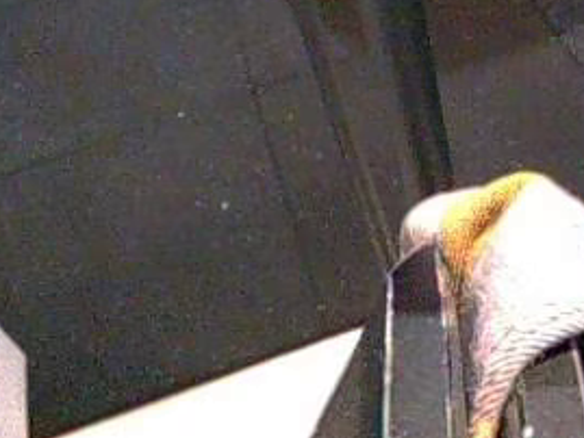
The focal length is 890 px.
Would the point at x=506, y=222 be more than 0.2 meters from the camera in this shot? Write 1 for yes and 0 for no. 0
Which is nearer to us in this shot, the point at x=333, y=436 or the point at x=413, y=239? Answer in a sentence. Between the point at x=333, y=436 and the point at x=413, y=239, the one that comes first in depth is the point at x=333, y=436.
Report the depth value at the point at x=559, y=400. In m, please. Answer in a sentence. From where the picture was taken, the point at x=559, y=400 is about 0.074 meters away.
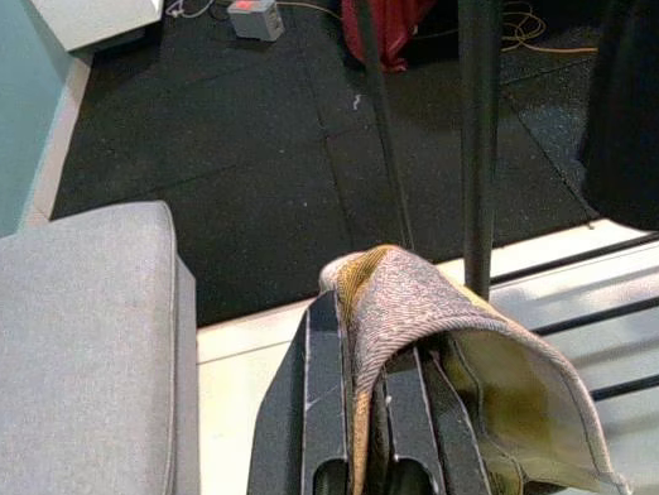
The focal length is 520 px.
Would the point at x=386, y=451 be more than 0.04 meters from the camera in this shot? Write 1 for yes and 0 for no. 1
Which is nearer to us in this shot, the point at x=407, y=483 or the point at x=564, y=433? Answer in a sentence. Between the point at x=407, y=483 and the point at x=564, y=433, the one that comes first in depth is the point at x=407, y=483.
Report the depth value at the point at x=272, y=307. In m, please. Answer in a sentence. From where the picture was taken, the point at x=272, y=307 is about 1.063 meters away.
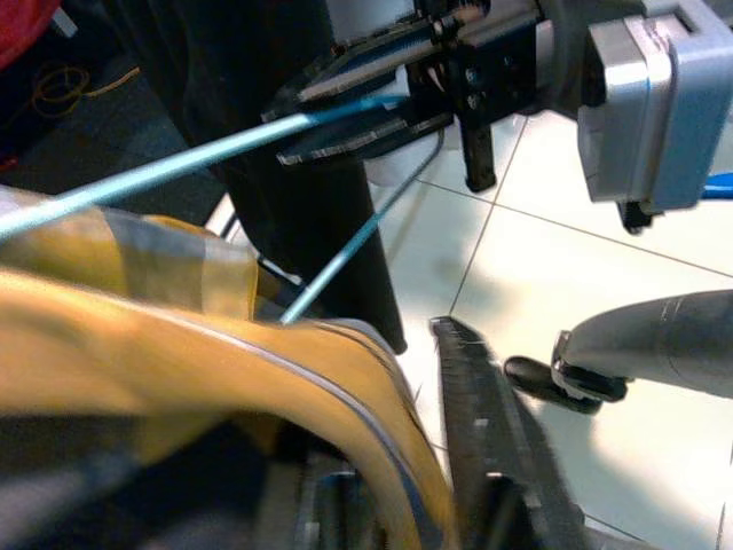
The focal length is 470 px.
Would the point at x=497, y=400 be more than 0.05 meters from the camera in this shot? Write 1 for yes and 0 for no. 1
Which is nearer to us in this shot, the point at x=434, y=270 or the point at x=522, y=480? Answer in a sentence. Between the point at x=434, y=270 and the point at x=522, y=480, the one that comes first in depth is the point at x=522, y=480.
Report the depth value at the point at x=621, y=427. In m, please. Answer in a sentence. From where the picture was taken, the point at x=621, y=427 is about 0.752 meters away.
